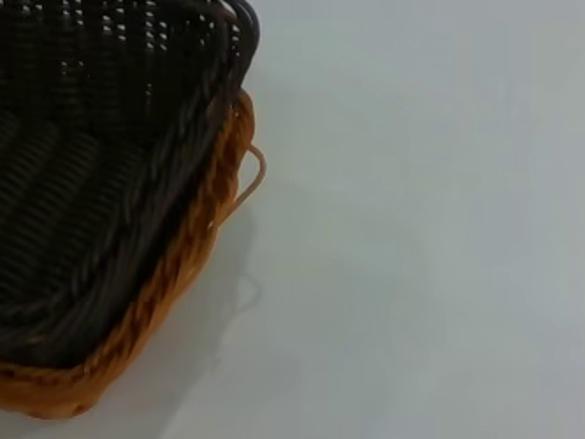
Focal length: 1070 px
- How far apart, point to point, are the brown basket at (x=90, y=366) and pixel (x=382, y=373), in mm? A rough figure will do.
- Around 159 mm.
- In terms of depth, which comes first from the camera: the brown basket at (x=90, y=366) or pixel (x=413, y=21)?
- The brown basket at (x=90, y=366).
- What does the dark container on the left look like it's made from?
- It seems to be made of woven wicker or a wicker-like plastic.
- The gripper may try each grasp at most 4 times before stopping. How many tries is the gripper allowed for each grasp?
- At most 4 tries
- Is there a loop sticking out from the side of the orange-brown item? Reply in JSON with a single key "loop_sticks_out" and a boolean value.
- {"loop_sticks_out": true}
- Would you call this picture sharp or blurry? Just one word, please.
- Blurry
